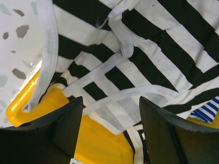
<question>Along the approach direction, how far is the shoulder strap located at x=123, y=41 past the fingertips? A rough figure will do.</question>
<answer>about 6 cm</answer>
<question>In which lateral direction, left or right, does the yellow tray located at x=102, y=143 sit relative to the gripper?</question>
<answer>left</answer>
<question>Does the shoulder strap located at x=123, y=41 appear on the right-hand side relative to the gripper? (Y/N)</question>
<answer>Y</answer>
